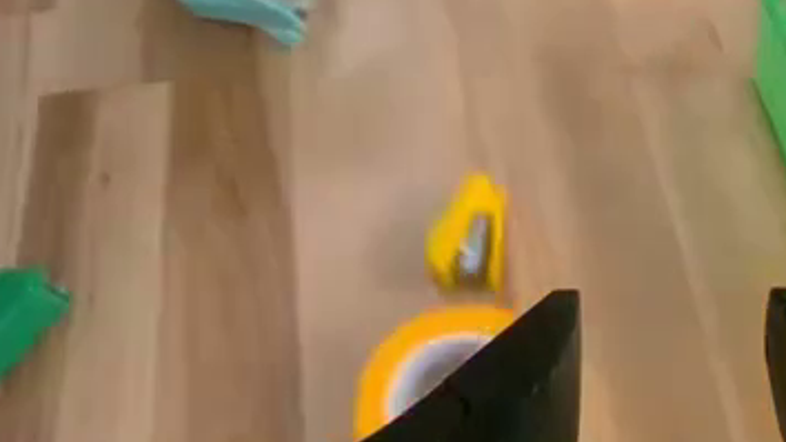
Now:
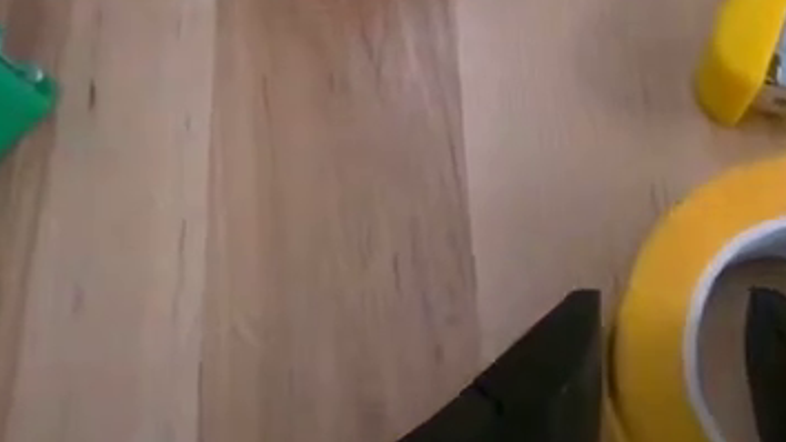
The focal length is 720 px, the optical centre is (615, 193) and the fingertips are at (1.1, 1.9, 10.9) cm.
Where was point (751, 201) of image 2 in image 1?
[428, 335]
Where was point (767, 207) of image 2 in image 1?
[435, 338]
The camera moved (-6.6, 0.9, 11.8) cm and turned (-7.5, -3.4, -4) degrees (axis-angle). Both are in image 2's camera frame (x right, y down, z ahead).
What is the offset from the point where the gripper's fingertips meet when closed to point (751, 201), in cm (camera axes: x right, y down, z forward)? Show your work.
Match in image 1: (428, 335)
Lens distortion: small
With the camera's turn undone = (428, 335) rotated by (7.5, 3.4, 4) degrees = (470, 226)
Shift in x = 470 − 751 = -281 px
Pixels from centre = 470 − 615 = -145 px
Depth = (focal length × move right − pixels from centre × move ahead) / shift = (720 × (-6.6) − (-145) × 11.8) / (-281) = (-4752 − (-1711)) / (-281) = -3041 / (-281) = 10.8 cm
Right of the camera = (x − centre x) × depth / focal length = (751 − 615) × 10.8 / 720 = 2.0 cm
Down from the camera = (y − centre y) × depth / focal length = (201 − 193) × 10.8 / 720 = 0.1 cm
Offset = (right, down, depth) − fingertips = (2.0, 0.1, 10.8) − (1.1, 1.9, 10.9) = (0.9, -1.8, -0.1) cm
Between the fingers? maybe
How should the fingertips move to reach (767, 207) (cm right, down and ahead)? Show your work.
Match in image 1: (435, 338)
Lens distortion: small
With the camera's turn undone = (435, 338) rotated by (7.5, 3.4, 4) degrees = (476, 230)
Shift in x = 476 − 767 = -291 px
Pixels from centre = 476 − 615 = -139 px
Depth = (focal length × move right − pixels from centre × move ahead) / shift = (720 × (-6.6) − (-139) × 11.8) / (-291) = (-4752 − (-1640.2)) / (-291) = -3111.8 / (-291) = 10.7 cm
Right of the camera = (x − centre x) × depth / focal length = (767 − 615) × 10.7 / 720 = 2.3 cm
Down from the camera = (y − centre y) × depth / focal length = (207 − 193) × 10.7 / 720 = 0.2 cm
Offset = (right, down, depth) − fingertips = (2.3, 0.2, 10.7) − (1.1, 1.9, 10.9) = (1.2, -1.7, -0.2) cm
Between the fingers? maybe
